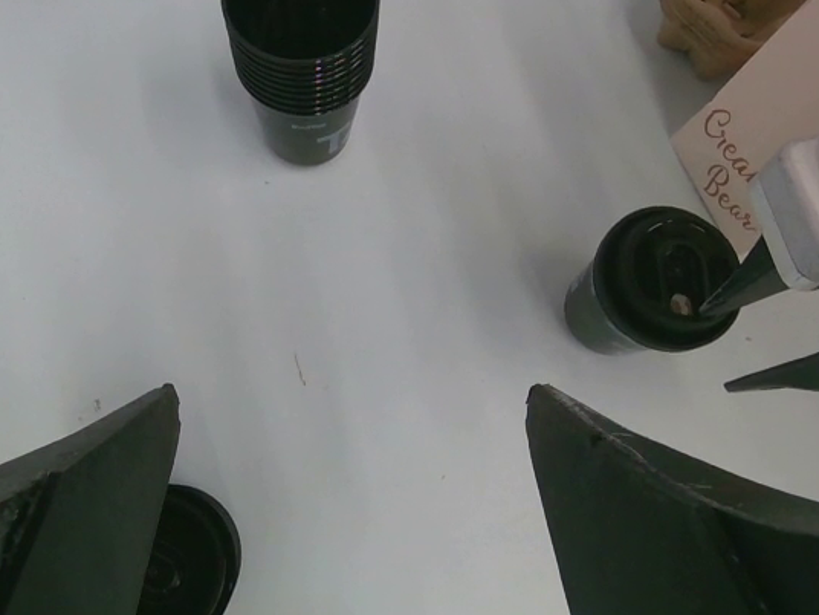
lateral correction for the cup at column 301, row 14 ... left by 3.2 centimetres
fingertip approach distance the cup at column 301, row 14 ... 30.8 centimetres
